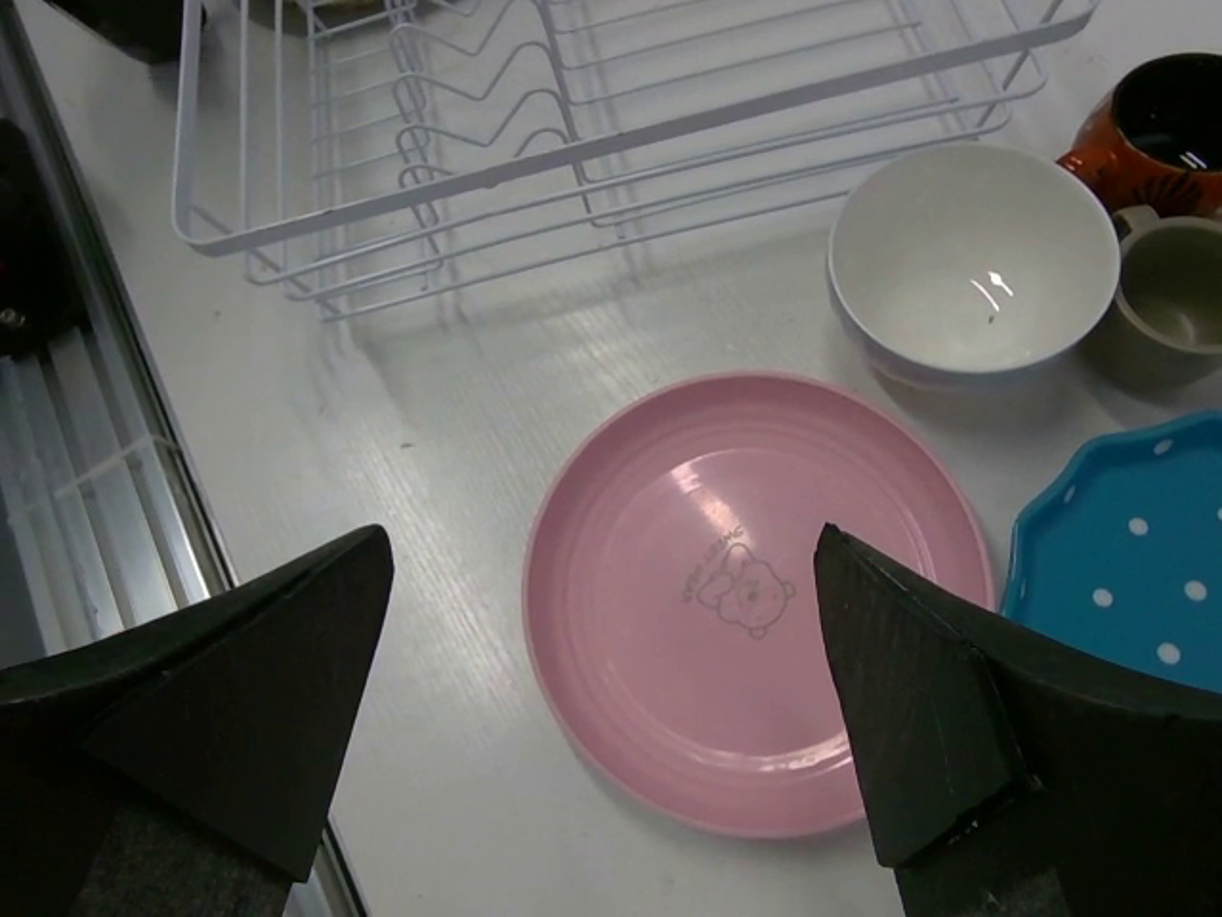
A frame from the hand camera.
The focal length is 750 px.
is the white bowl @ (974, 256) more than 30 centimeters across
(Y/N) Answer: N.
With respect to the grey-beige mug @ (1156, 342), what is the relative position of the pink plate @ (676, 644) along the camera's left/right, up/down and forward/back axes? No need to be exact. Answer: Left: 20 centimeters, then down: 13 centimeters, then forward: 3 centimeters.
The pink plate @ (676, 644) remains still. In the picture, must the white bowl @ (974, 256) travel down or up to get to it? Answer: Down.
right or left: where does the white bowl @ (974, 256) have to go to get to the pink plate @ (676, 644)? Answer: Left.
